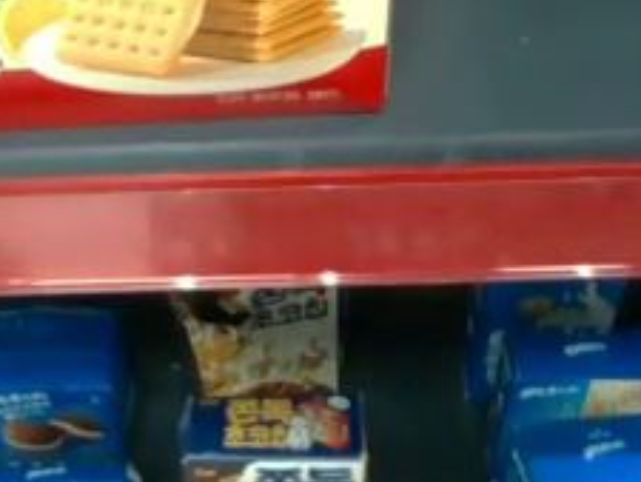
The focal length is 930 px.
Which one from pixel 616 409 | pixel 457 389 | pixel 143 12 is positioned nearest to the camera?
pixel 143 12

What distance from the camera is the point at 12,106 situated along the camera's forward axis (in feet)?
1.033

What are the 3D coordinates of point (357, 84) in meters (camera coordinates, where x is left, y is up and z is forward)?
(-0.012, 0.052, 0.316)

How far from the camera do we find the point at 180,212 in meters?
0.313

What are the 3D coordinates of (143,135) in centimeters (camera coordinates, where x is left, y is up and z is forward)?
(6.1, 3.6, 31.8)

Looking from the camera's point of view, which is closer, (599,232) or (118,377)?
(599,232)

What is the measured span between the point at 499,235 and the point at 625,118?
0.190 feet

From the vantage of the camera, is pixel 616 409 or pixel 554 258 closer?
pixel 554 258

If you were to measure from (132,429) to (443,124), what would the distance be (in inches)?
20.07

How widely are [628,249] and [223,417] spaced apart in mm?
311

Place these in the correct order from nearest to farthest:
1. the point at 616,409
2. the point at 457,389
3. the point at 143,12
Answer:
the point at 143,12 → the point at 616,409 → the point at 457,389

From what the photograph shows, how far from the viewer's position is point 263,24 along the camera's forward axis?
0.973ft

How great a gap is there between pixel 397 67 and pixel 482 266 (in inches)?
3.17

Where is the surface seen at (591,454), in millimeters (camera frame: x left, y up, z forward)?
(-173, -138, 606)

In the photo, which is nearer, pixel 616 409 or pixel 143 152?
pixel 143 152

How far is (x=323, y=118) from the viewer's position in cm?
32.4

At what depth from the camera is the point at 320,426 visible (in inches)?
22.36

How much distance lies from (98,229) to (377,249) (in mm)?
96

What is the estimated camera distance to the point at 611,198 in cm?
31.6

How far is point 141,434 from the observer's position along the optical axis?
29.44 inches

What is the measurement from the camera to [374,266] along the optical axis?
0.325 meters

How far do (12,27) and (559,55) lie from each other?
19.4cm

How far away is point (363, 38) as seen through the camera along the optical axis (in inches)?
11.95
